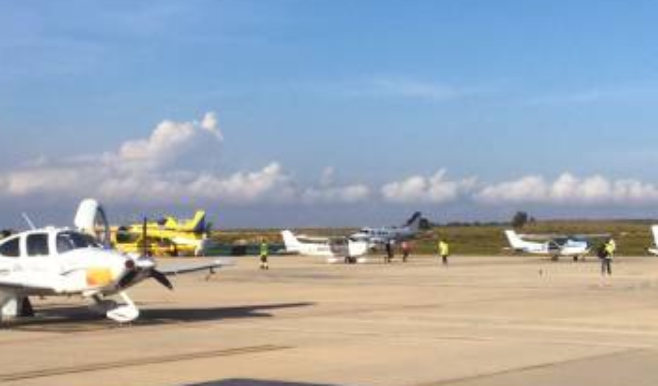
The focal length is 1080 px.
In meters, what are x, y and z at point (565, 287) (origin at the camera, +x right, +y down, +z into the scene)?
(9.15, 3.66, 41.81)

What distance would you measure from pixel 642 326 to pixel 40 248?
14.0 m

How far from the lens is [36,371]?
17086 millimetres

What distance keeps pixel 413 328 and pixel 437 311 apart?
530 centimetres

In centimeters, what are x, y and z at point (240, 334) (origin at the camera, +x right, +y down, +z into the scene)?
(-190, 306, 2347)

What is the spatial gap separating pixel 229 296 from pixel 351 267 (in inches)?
1234

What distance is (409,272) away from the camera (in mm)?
58027

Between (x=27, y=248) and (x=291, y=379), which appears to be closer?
(x=291, y=379)

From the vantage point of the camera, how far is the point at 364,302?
33.7m

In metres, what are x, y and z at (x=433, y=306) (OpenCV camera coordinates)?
(3.11, 3.36, 32.04)

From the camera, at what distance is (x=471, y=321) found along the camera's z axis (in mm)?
26638

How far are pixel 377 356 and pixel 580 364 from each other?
350 centimetres

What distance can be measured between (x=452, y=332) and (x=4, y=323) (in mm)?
10740

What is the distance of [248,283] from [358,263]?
29.1 meters

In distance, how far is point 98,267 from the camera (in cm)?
2477

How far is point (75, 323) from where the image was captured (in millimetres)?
26090

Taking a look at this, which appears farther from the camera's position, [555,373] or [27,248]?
[27,248]

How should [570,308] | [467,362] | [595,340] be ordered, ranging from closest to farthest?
[467,362] → [595,340] → [570,308]

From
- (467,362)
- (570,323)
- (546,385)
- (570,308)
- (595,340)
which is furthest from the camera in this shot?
(570,308)

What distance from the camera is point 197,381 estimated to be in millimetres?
15947

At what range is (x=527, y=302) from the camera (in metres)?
33.2

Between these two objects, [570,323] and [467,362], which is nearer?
[467,362]

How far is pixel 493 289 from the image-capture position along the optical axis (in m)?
40.5
